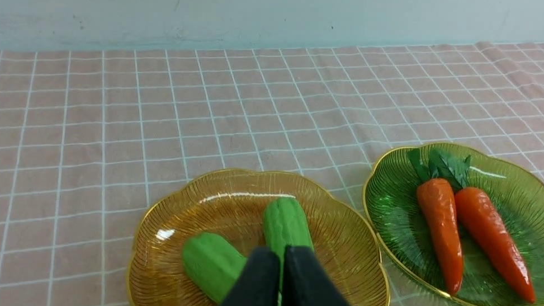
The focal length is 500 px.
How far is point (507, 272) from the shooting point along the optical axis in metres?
0.53

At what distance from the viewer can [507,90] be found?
85.4cm

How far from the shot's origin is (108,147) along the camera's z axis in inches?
24.65

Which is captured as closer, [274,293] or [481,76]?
[274,293]

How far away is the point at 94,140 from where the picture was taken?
634mm

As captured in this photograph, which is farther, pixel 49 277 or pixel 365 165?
pixel 365 165

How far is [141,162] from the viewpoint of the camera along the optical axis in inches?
24.12

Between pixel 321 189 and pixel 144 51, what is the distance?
0.40m

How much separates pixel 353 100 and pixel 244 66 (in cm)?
17.9

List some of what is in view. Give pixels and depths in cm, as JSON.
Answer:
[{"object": "amber plate", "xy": [348, 262], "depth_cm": 52.8}, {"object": "gourds", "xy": [210, 262], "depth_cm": 46.4}, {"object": "carrots", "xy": [440, 230], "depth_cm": 55.3}]

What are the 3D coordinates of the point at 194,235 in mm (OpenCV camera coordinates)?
(-82, 86, 529)

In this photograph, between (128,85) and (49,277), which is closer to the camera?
(49,277)

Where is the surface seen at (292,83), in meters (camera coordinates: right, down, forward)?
(0.032, -0.107, 0.781)

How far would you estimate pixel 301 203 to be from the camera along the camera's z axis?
56.1 centimetres

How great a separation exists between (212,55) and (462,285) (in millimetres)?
502

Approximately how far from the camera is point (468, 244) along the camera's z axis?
22.84 inches

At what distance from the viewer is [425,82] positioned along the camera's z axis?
83.5 centimetres

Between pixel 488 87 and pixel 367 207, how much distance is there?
424 millimetres
